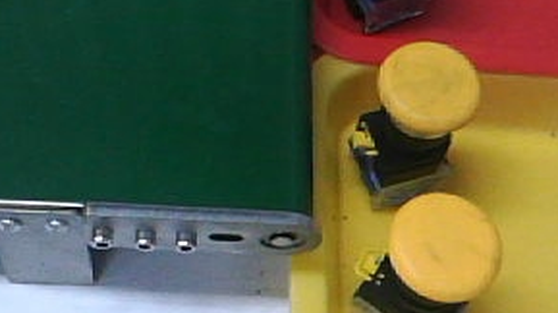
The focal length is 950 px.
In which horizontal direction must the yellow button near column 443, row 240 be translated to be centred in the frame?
left

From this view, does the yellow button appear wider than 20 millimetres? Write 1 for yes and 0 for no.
1

